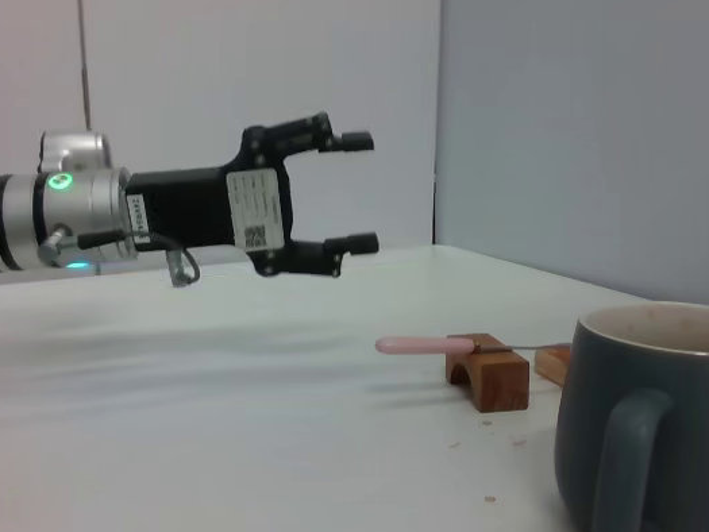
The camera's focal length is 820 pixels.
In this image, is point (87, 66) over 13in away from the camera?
Yes
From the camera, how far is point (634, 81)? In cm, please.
73.4
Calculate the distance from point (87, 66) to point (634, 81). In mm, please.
506
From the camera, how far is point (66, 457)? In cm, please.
40.9
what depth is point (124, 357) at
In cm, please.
56.7
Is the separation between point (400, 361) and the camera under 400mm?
No
